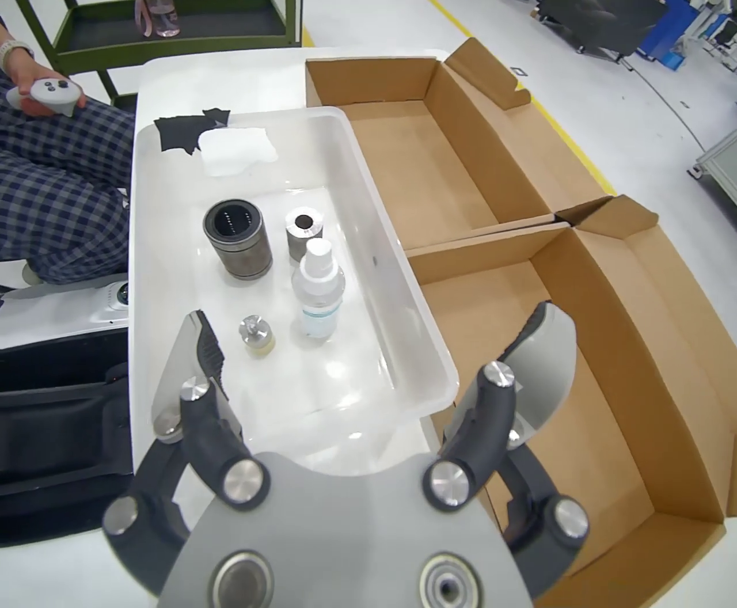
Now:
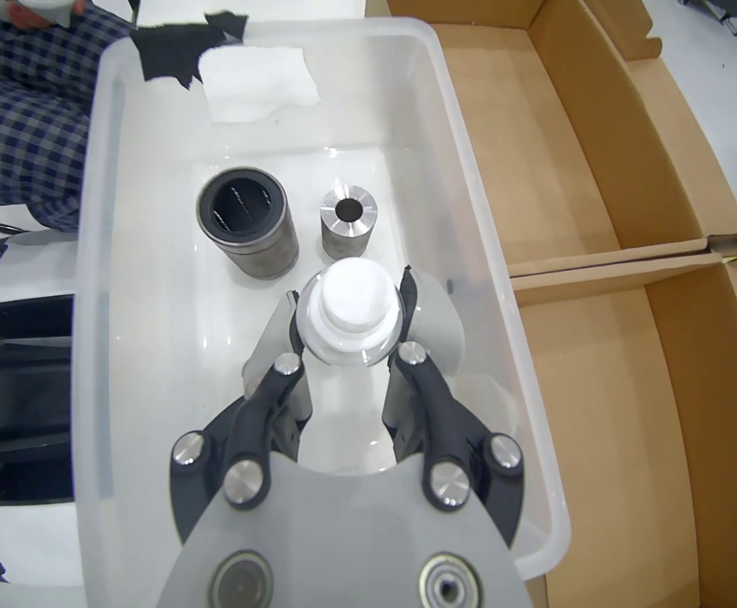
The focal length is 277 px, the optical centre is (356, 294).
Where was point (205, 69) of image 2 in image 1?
[202, 143]
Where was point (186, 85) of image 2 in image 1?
[190, 153]
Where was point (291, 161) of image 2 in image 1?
[262, 199]
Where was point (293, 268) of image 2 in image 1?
[269, 271]
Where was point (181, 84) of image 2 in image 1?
[186, 153]
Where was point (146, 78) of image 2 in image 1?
[163, 149]
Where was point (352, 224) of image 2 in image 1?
[307, 230]
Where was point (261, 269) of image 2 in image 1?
[247, 267]
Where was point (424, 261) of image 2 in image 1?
[359, 251]
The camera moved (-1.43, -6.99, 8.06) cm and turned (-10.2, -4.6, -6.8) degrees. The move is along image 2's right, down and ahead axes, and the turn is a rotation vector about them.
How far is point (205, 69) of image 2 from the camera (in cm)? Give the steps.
Same point in image 1: (202, 143)
Lens distortion: too large to triangulate
Estimated depth ~ 16.5 cm
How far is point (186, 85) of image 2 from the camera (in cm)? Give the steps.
Same point in image 1: (190, 153)
Lens distortion: too large to triangulate
Estimated depth ~ 17.0 cm
